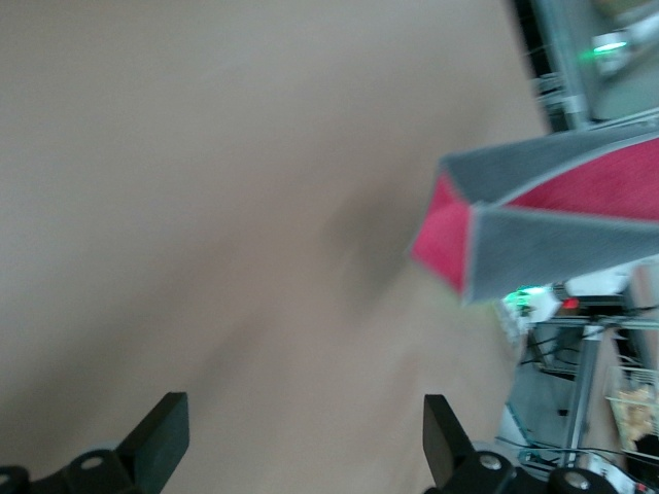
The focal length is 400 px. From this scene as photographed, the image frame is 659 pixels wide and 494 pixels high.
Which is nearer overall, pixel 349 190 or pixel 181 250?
pixel 181 250

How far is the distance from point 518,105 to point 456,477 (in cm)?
131.5

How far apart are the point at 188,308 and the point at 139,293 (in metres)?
0.05

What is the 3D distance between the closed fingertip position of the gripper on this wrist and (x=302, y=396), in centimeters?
38.7

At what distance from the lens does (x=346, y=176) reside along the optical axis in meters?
0.63

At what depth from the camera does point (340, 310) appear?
591 mm

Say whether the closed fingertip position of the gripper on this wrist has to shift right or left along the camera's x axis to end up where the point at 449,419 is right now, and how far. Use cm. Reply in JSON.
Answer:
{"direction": "right", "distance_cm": 4.8}

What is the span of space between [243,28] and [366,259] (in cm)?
37.0

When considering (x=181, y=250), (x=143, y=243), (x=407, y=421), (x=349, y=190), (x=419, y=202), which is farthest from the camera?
(x=419, y=202)

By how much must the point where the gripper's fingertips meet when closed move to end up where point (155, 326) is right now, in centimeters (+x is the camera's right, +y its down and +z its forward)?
(-17.0, 1.5, 24.2)

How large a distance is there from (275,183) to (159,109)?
6.44 inches

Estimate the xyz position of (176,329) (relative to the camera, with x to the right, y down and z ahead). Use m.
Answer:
(-0.165, 0.083, 0.421)

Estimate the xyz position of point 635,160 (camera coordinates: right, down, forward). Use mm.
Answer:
(282, -85, 368)

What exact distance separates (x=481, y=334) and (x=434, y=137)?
1.464ft

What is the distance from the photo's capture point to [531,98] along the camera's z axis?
1.29 metres

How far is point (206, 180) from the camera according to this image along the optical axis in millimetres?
461

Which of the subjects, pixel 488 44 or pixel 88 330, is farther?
pixel 488 44

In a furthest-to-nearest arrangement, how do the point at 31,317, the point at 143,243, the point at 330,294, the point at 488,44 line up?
1. the point at 488,44
2. the point at 330,294
3. the point at 143,243
4. the point at 31,317

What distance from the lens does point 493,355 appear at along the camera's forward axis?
36.50 inches

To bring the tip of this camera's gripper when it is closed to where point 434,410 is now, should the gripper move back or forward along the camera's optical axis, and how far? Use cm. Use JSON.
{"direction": "back", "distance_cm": 2.9}

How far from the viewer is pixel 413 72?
2.600 ft

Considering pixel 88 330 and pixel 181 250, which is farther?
pixel 181 250

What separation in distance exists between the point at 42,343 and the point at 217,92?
32.6 cm

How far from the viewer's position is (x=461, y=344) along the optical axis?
82.9 cm

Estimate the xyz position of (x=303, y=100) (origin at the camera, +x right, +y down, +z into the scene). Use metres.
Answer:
(-0.043, -0.219, 0.577)

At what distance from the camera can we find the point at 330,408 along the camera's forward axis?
55.9 cm

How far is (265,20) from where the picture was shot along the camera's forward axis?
541 mm
